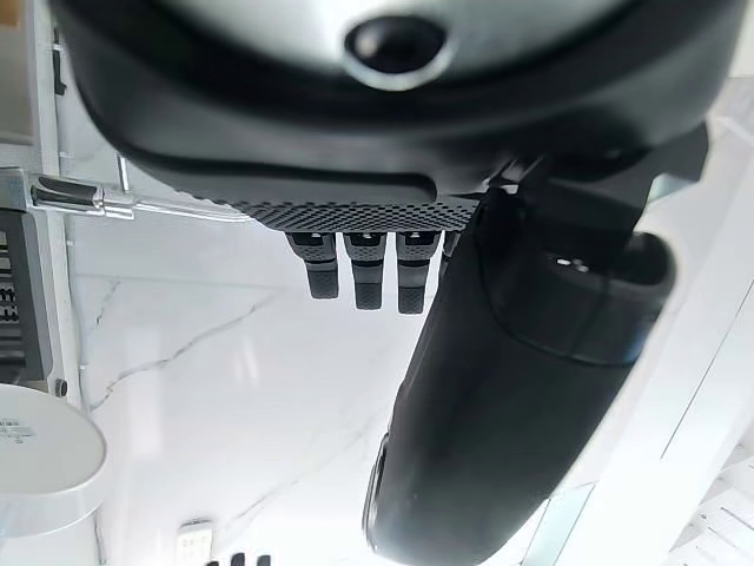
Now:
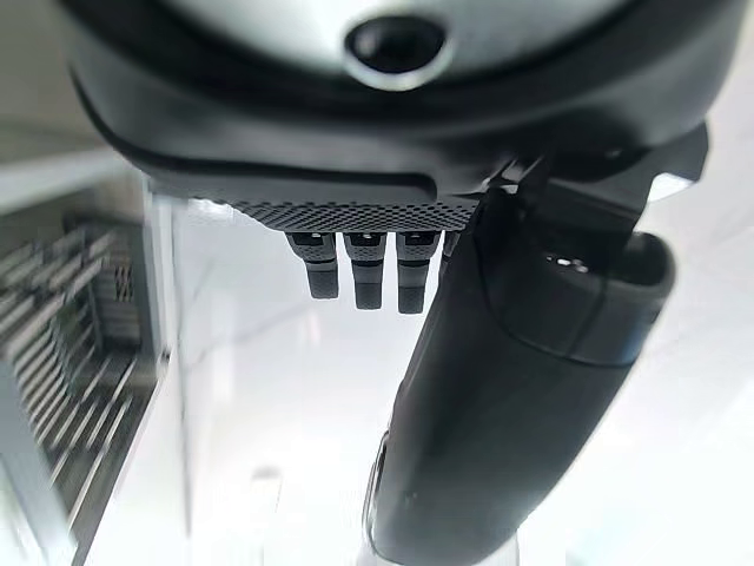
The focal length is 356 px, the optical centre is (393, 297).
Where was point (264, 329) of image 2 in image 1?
[185, 352]
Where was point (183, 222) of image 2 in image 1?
[79, 235]
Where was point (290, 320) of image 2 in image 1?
[215, 340]
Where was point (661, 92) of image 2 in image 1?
on the gripper
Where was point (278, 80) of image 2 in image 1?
on the gripper
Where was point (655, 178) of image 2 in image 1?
on the gripper
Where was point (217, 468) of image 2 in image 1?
[137, 522]
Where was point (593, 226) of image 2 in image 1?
on the gripper
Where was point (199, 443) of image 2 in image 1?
[113, 495]
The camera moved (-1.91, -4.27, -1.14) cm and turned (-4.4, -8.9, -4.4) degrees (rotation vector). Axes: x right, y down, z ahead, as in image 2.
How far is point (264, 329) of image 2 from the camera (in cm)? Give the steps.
Match in image 1: (185, 352)
Lens distortion: small
Without the rotation = (185, 352) rotated by (4.4, 8.9, 4.4) degrees = (252, 309)
Shift in y = 309 - 329 = -20 px
Pixels from centre = 309 - 297 = 12 px
Depth = (focal length * move down - pixels from centre * move ahead) / shift = (356 * (-4.27) - 12 * (-1.14)) / (-20) = (-1520.12 - (-13.68)) / (-20) = -1506.44 / (-20) = 75.3 cm
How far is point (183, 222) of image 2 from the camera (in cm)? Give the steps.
Match in image 1: (79, 235)
Lens distortion: small
Without the rotation = (79, 235) rotated by (4.4, 8.9, 4.4) degrees = (168, 195)
Shift in y = 195 - 222 = -27 px
Pixels from centre = 195 - 297 = -102 px
Depth = (focal length * move down - pixels from centre * move ahead) / shift = (356 * (-4.27) - (-102) * (-1.14)) / (-27) = (-1520.12 - 116.28) / (-27) = -1636.4 / (-27) = 60.6 cm
